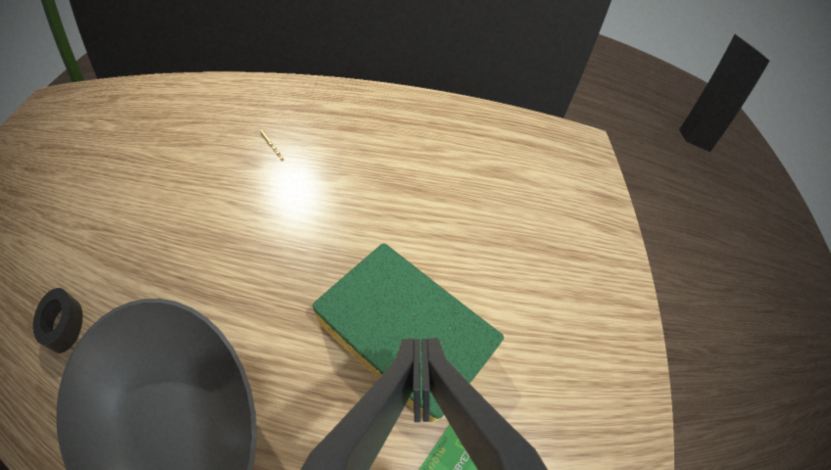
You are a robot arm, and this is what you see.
* **tip-to-roll of tape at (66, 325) offset:** 28.5 cm left, 2.5 cm down and 2.3 cm forward
* **the drill bit position wrt fingertips:** 15.1 cm left, 11.7 cm up and 20.2 cm forward
* **TCP line-up move for the bowl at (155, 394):** 18.3 cm left and 6.3 cm down
